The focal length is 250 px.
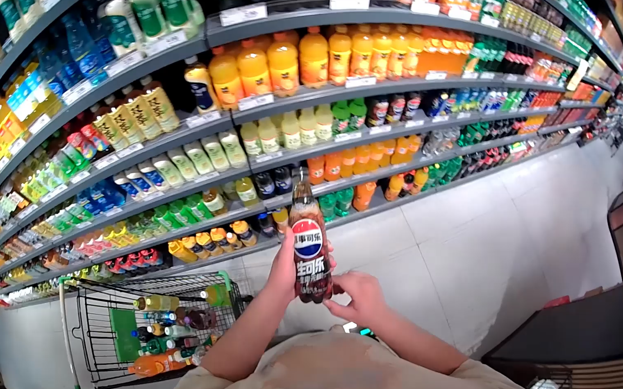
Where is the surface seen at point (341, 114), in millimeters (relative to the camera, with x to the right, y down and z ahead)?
(108, -294, 890)

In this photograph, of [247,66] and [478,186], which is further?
[478,186]

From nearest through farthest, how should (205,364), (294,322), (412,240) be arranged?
(205,364)
(294,322)
(412,240)

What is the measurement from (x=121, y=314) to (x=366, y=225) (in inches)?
63.78

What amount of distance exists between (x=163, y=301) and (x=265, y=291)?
2.908 ft

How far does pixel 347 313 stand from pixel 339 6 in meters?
0.676

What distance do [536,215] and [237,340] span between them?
9.205 feet

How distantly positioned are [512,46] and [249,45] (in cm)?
108.9

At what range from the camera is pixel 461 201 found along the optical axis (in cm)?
163.4

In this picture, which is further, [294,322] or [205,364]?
[294,322]

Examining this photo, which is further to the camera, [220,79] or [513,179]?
[513,179]

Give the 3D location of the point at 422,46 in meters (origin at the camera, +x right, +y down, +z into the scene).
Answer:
(0.366, -0.500, 0.674)

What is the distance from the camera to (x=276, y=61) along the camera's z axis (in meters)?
0.619

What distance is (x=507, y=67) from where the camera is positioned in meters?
0.786

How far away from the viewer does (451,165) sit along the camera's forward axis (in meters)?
1.492

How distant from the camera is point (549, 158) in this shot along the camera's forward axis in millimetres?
1931

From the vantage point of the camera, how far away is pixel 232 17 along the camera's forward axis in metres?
0.440

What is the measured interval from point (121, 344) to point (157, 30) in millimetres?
1208

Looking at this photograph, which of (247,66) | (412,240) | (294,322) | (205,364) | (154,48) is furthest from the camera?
(412,240)

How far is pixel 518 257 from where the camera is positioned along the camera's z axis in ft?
5.090

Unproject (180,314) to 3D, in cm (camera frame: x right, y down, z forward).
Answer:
(-57.7, 51.9, 90.4)

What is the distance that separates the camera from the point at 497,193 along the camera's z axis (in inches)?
66.33

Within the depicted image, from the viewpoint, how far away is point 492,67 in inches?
31.31
